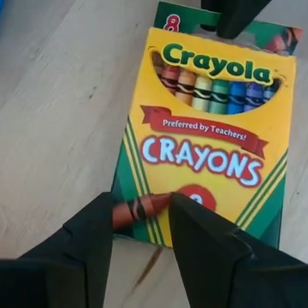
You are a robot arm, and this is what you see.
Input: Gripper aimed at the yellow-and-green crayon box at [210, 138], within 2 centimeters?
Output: no
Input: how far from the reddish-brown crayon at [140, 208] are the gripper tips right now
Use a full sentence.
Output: The straight-line distance between the gripper tips and the reddish-brown crayon at [140, 208] is 0.2 centimeters.
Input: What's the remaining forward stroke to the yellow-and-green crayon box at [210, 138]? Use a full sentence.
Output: Along the tool axis, the yellow-and-green crayon box at [210, 138] sits beyond the tool tip by 1.7 centimeters.
